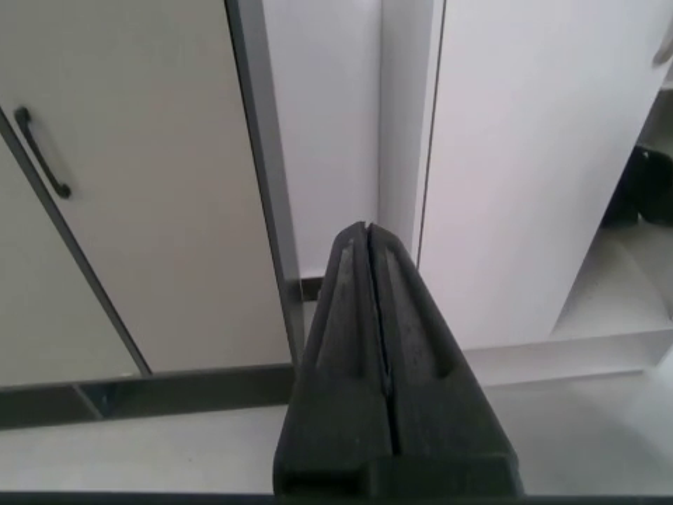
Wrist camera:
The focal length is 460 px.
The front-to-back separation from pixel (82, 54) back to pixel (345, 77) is 31.7 centimetres.
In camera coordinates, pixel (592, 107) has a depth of 49.6 centimetres.
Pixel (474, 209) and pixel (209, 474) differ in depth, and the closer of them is pixel (474, 209).
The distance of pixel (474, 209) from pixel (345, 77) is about 30.8 centimetres.
